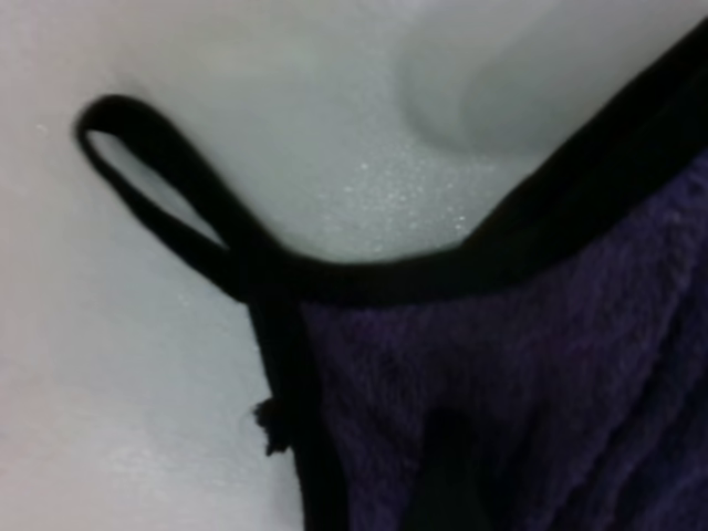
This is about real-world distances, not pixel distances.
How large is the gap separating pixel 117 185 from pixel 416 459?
0.258ft

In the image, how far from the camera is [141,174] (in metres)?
0.13

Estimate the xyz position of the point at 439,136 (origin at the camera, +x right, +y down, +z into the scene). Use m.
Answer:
(0.017, -0.025, 0.127)

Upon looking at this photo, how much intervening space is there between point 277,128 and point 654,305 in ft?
0.25

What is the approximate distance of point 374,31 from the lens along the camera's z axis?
125 millimetres

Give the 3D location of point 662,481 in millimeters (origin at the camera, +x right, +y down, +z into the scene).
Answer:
(56, 37, 120)

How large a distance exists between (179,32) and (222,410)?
0.245 ft

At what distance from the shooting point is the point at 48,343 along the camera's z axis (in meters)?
0.14

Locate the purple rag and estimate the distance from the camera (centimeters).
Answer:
(531, 387), 12.4 centimeters

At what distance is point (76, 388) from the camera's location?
0.14 meters

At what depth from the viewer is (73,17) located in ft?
0.42

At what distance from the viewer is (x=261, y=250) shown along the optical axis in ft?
0.43

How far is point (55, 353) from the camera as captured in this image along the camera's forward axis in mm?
139

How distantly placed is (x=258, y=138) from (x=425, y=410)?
61 millimetres

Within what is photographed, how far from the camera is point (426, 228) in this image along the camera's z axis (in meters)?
0.13
